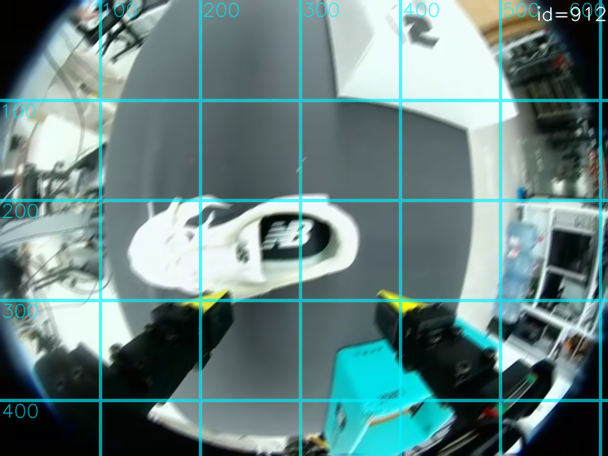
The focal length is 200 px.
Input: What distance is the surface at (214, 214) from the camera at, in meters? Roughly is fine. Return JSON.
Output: {"value_m": 0.20}
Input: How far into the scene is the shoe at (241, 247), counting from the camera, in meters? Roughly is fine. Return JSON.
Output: {"value_m": 0.16}
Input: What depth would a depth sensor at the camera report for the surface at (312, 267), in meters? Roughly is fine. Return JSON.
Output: {"value_m": 0.19}
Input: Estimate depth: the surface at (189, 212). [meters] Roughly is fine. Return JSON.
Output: {"value_m": 0.20}
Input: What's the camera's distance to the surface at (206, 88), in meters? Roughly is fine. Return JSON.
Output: {"value_m": 0.23}
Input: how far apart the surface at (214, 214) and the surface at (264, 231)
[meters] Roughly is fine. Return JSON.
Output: {"value_m": 0.06}
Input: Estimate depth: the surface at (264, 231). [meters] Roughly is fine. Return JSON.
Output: {"value_m": 0.22}
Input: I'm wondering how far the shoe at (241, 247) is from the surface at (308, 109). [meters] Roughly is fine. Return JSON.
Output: {"value_m": 0.21}
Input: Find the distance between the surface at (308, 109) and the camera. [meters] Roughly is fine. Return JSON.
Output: {"value_m": 0.25}
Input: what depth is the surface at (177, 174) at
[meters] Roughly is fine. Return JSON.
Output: {"value_m": 0.23}
